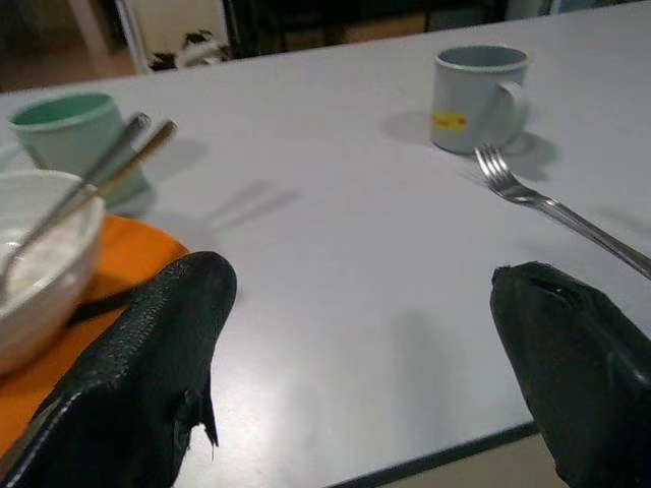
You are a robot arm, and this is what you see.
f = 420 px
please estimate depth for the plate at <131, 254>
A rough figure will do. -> I'd estimate 27 centimeters.
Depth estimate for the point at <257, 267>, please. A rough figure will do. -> Maybe 27 centimeters.
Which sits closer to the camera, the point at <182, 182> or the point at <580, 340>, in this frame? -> The nearer one is the point at <580, 340>.
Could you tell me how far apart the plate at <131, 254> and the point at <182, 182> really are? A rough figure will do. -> roughly 12 centimeters
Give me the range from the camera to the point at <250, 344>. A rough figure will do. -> Somewhere near 23 centimeters.
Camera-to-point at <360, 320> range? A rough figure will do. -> Depth: 23 centimeters.
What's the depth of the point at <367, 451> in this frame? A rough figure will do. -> Roughly 18 centimeters from the viewpoint.
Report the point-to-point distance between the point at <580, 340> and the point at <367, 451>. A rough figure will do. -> ~14 centimeters
